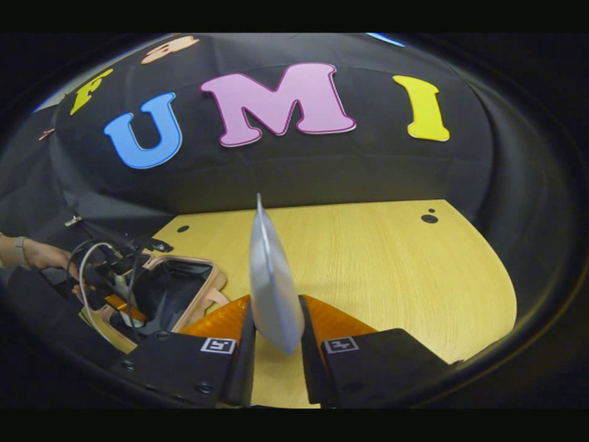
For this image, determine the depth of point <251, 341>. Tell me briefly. The depth is 7.7cm.
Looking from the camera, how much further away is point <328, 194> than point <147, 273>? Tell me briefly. 26.2cm more distance.
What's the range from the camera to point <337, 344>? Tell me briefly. I'd estimate 6.5cm.
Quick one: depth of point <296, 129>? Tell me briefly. Its depth is about 45.3cm.
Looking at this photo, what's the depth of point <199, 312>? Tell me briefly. About 27.2cm from the camera.
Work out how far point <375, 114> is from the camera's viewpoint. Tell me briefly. It's 39.2cm away.
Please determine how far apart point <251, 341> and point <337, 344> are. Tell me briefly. It comes to 4.6cm.
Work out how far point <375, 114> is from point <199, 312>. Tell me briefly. Close to 69.8cm.
